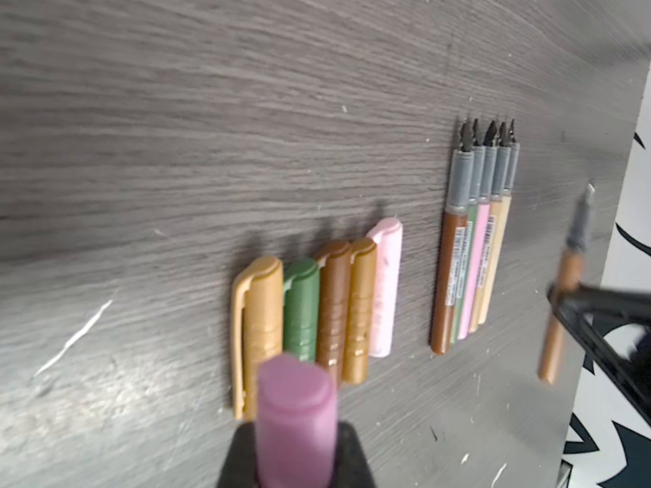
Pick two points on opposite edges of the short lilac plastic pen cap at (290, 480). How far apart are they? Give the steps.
Physical size ≈ 1.2 cm
Edge pixels: (259, 480), (331, 480)
Size in the image = 331 - 259 = 72 px
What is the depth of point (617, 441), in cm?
65.9
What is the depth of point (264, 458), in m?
0.072
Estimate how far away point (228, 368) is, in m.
0.157
